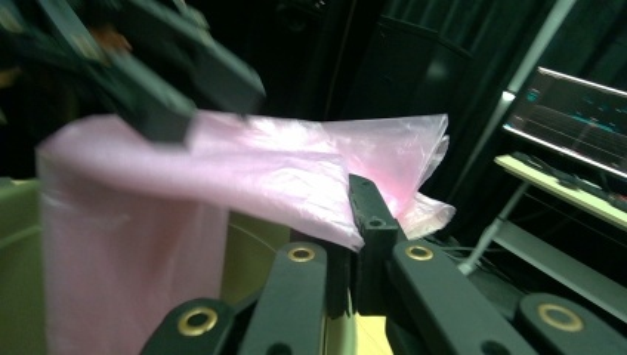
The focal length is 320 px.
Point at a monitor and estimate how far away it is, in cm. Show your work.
Position in the image: (577, 104)
Edge pixels: (564, 154), (594, 83)
Apparent size = √((594 − 564)² + (154 − 83)²) = 77 px
Physical size ≈ 34.4 cm
Depth = focal length × physical size / apparent size = 320 × 34.4 / 77 = 143.0 cm
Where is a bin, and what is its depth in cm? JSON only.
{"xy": [17, 228], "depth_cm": 18.9}
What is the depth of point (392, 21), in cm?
159.5
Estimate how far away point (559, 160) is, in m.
1.611
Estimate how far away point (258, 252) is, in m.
0.272
